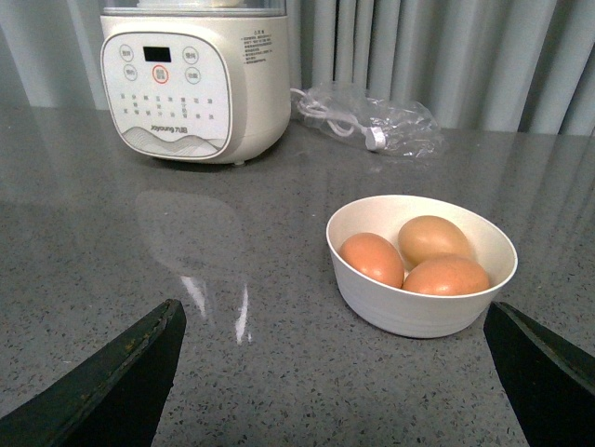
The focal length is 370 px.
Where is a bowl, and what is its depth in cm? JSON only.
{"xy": [402, 312], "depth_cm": 20.7}
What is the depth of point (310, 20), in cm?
58.2
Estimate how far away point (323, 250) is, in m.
0.308
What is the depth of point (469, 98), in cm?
61.5
